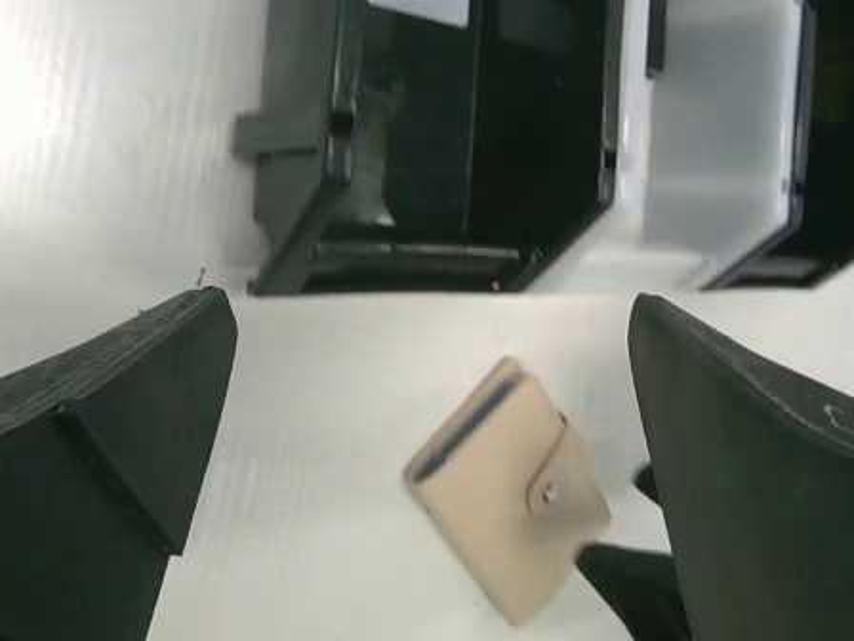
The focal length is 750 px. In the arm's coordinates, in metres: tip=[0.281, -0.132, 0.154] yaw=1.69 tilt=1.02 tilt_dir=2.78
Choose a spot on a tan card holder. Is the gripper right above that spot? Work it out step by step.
Tan card holder: at (504, 481)
Spot straight below the gripper: (194, 255)
Error right in the picture ≈ 0.142 m
Error up in the picture ≈ -0.113 m
Picture right, in the arm's axes = (cos(yaw), sin(yaw)) = (cos(1.69), sin(1.69)) = (-0.119, 0.993)
Picture up, in the arm's axes = (-sin(yaw), cos(yaw)) = (-0.993, -0.119)
Move = error right * picture right + error up * picture up = 0.142 * (-0.119, 0.993) + (-0.113) * (-0.993, -0.119) = (0.095, 0.154) m
New position = tip + move = (0.281, -0.132) + (0.095, 0.154) = (0.376, 0.022) m
Distance to move = sqrt(0.095^2 + 0.154^2) = 0.181 m
Lined up (within 0.02 m)? 0.181 >= 0.02, so no
